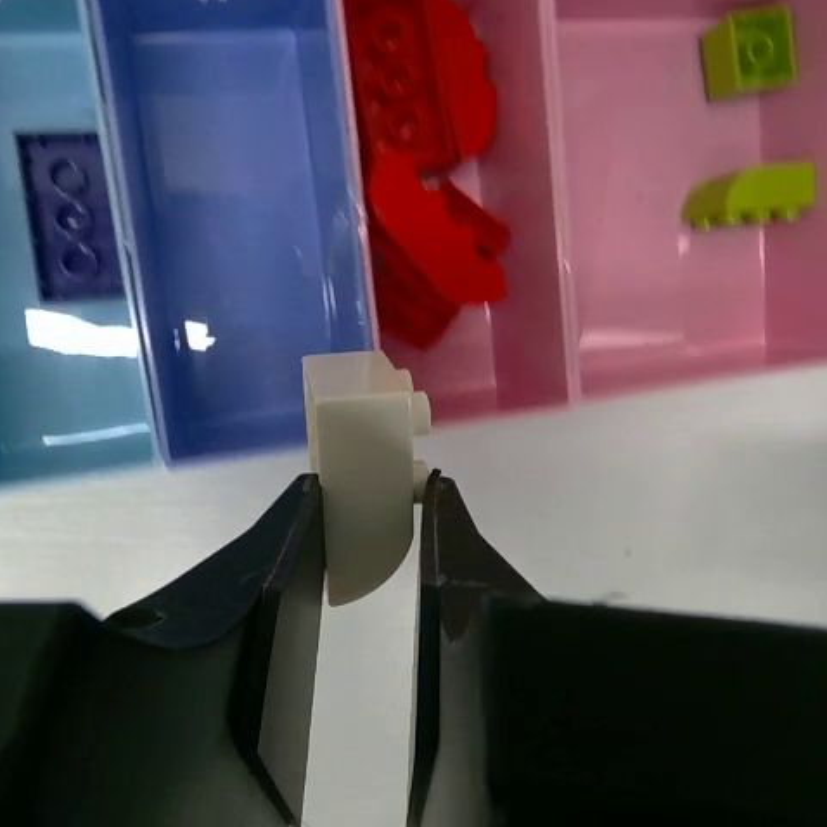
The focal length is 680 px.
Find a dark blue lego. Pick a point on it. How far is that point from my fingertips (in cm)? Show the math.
Where the fingertips would meet: pixel (358, 494), depth ≈ 14.9 cm
Dark blue lego: pixel (61, 165), depth ≈ 25.3 cm
Forward = object depth - fingertip depth = 25.3 - 14.9 = 10.4 cm
Right of the fingertips ≈ -11.6 cm
Down from the fingertips ≈ -11.1 cm
Straight-line distance = sqrt(forward^2 + right^2 + down^2) = sqrt(10.4^2 + (-11.6)^2 + (-11.1)^2) = 19.1 cm
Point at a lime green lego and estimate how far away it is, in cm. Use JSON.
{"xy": [750, 56], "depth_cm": 30.0}
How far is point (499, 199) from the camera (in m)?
0.286
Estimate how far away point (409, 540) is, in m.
0.142
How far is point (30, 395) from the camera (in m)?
0.273
